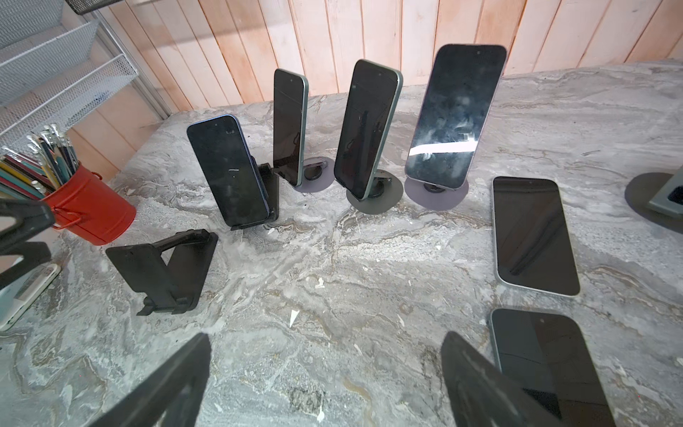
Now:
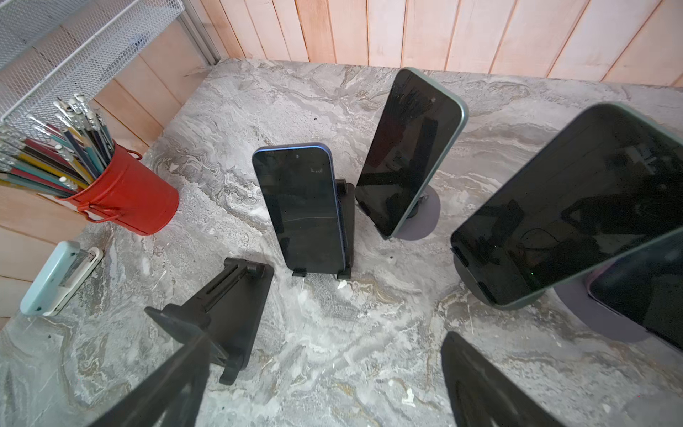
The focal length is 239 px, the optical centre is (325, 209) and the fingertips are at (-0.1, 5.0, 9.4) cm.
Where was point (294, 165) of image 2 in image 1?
[215, 133]
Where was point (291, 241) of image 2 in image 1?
[226, 200]
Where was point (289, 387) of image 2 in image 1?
[232, 307]
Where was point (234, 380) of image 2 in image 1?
[184, 311]
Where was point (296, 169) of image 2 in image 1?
[217, 137]
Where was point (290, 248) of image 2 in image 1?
[224, 204]
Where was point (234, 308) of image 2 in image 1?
[186, 266]
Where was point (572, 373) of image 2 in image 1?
[419, 235]
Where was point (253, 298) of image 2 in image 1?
[201, 258]
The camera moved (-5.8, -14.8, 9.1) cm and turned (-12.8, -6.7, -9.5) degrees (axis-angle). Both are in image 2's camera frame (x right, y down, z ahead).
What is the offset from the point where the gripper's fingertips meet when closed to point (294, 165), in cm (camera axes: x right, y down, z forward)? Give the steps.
Same point in image 1: (215, 133)
Lens distortion: small
Corrected for the turn = (215, 133) rotated by (12.8, 6.7, 9.5) degrees = (256, 57)
Shift in y = 57 − 165 = -108 px
Pixels from centre = 57 − 209 = -152 px
Depth = (focal length × move down − pixels from centre × move ahead) / shift = (239 × (-14.8) − (-152) × 9.1) / (-108) = (-3537.2 − (-1383.2)) / (-108) = -2154 / (-108) = 19.9 cm
Right of the camera ≈ -2.5 cm
Down from the camera ≈ -3.4 cm
Offset = (right, down, depth) − fingertips = (-2.5, -3.4, 19.9) − (-0.1, 5.0, 9.4) = (-2.4, -8.4, 10.5) cm
Between the fingers? no
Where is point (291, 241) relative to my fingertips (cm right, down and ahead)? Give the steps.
Same point in image 1: (226, 200)
Lens distortion: small
Corrected for the turn = (226, 200) rotated by (12.8, 6.7, 9.5) degrees = (261, 133)
Shift in y = 133 − 241 = -108 px
Pixels from centre = 133 − 209 = -76 px
Depth = (focal length × move down − pixels from centre × move ahead) / shift = (239 × (-14.8) − (-76) × 9.1) / (-108) = (-3537.2 − (-691.6)) / (-108) = -2845.6 / (-108) = 26.3 cm
Right of the camera ≈ -3.6 cm
Down from the camera ≈ 3.4 cm
Offset = (right, down, depth) − fingertips = (-3.6, 3.4, 26.3) − (-0.1, 5.0, 9.4) = (-3.5, -1.6, 16.9) cm
Between the fingers? no
